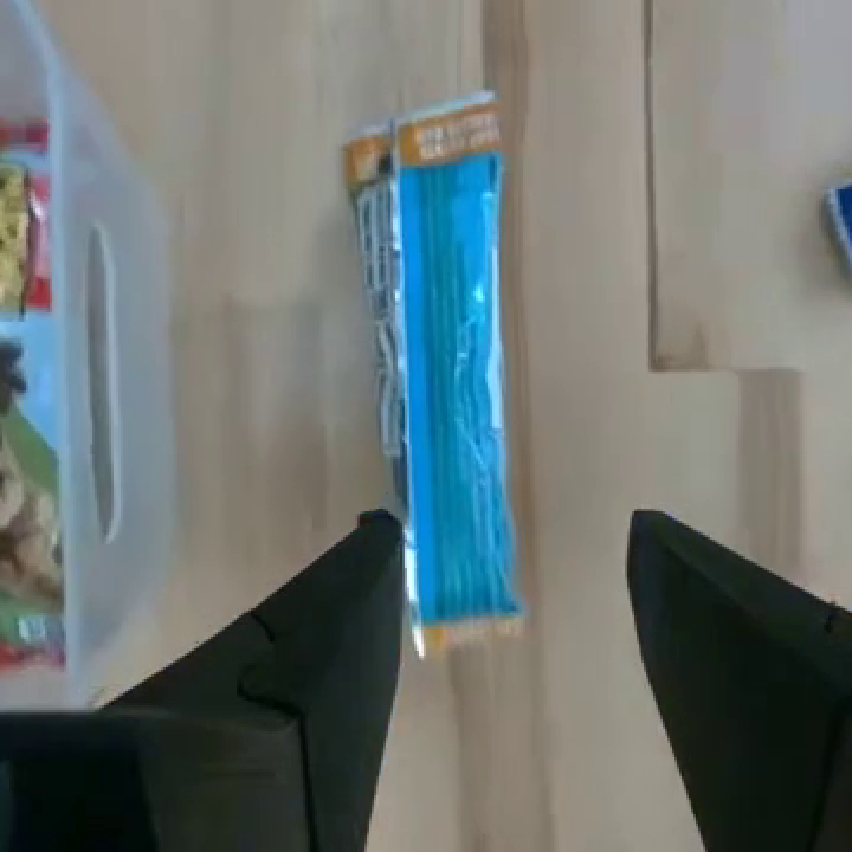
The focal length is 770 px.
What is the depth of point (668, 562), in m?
0.089
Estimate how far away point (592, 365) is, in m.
0.207
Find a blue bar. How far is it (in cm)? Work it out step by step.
Location: (453, 356)
Endpoints: (418, 110), (483, 632)
Size in the image = √((483 - 418)² + (632 - 110)²) = 526 px
Real size ≈ 13.1 cm
Depth = focal length · real size / size in the image = 770 · 13.1 / 526 = 19.2 cm
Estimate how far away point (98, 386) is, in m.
0.187
